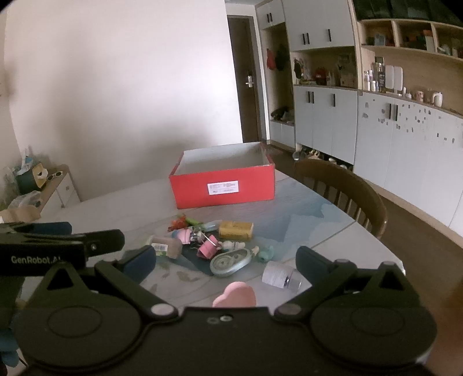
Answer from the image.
- From the camera's point of view, which is nearer: the bottle at 282,276 or the box at 238,173? Reply in plain English.
- The bottle is closer.
- Would the box at 238,173 go between two walls 0.7 m apart? Yes or no?
- Yes
